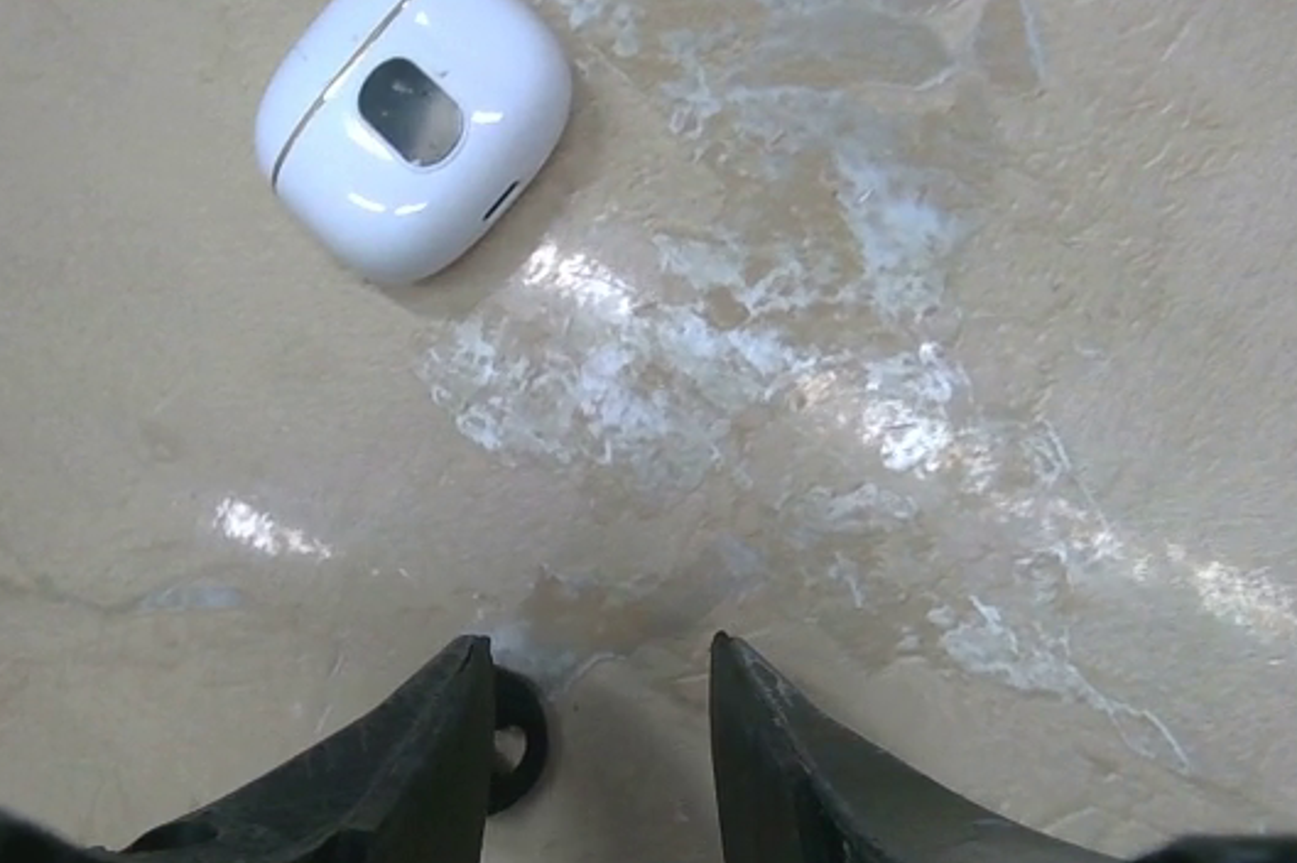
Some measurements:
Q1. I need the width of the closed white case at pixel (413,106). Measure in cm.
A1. Roughly 5.2 cm.

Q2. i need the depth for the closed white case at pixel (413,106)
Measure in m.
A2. It's about 0.156 m away.

